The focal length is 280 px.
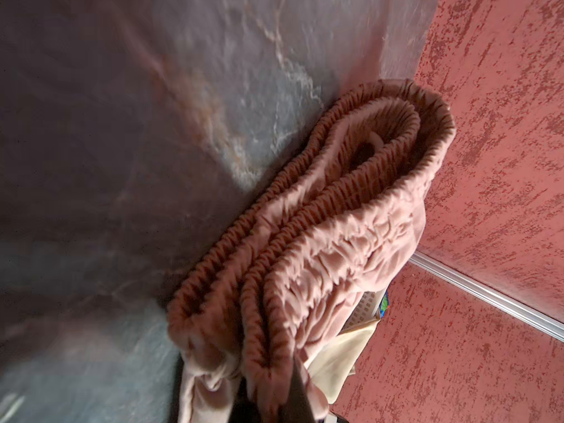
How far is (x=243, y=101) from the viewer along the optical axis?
7.6 cm

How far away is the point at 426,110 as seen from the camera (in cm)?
14.0

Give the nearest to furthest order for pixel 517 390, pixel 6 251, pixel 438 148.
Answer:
pixel 6 251 < pixel 438 148 < pixel 517 390

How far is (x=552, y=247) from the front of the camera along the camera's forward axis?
22.13 inches

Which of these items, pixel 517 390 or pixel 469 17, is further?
pixel 517 390

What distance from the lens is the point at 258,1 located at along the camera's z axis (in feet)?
0.21

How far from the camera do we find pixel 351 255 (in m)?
0.12

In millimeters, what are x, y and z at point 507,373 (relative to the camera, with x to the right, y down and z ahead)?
(626, 420, 818)

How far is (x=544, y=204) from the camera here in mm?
485

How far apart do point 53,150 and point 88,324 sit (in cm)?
3.8

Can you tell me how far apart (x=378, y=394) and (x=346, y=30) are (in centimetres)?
94.9

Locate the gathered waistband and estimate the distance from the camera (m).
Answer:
(348, 203), 0.120 m

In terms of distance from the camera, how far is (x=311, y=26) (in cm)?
9.1

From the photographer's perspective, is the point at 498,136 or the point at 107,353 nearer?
the point at 107,353

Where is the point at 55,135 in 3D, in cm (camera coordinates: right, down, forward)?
(-3.3, -1.0, 3.9)

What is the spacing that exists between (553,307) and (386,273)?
0.91m

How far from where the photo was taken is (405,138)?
0.13 metres

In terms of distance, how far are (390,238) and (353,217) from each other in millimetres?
27
